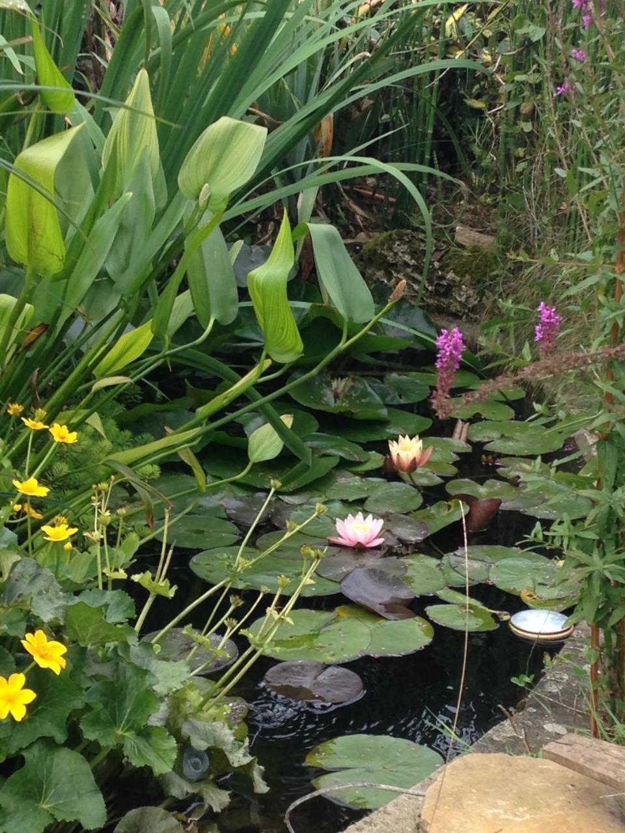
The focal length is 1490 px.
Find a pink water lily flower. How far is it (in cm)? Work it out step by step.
Location: (359, 532)
Opposite edges: (327, 539), (381, 530)
Size in pixels = sqrt((381 - 327)^2 + (539 - 530)^2) = 55 px
True size ≈ 10.6 cm
Depth = focal length * true size / size in pixels = 1490 * 10.6 / 55 = 287.2 cm
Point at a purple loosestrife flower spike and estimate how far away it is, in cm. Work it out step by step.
Location: (446, 368)
Opposite edges: (441, 418), (454, 327)
Size in pixels = sqrt((454 - 441)^2 + (418 - 327)^2) = 92 px
True size ≈ 15.9 cm
Depth = focal length * true size / size in pixels = 1490 * 15.9 / 92 = 257.5 cm
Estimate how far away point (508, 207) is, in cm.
439.7
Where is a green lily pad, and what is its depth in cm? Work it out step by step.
Location: (345, 635)
Opposite edges: (253, 635), (433, 633)
Size in pixels = sqrt((433 - 253)^2 + (635 - 633)^2) = 180 px
True size ≈ 31.5 cm
Depth = focal length * true size / size in pixels = 1490 * 31.5 / 180 = 260.8 cm
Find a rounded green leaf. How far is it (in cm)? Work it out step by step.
Location: (276, 298)
Opposite edges: (281, 362), (284, 213)
Size in pixels = sqrt((284 - 281)^2 + (362 - 213)^2) = 149 px
True size ≈ 23.4 cm
Depth = focal length * true size / size in pixels = 1490 * 23.4 / 149 = 234.0 cm
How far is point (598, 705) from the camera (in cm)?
218.2
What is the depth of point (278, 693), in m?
2.470
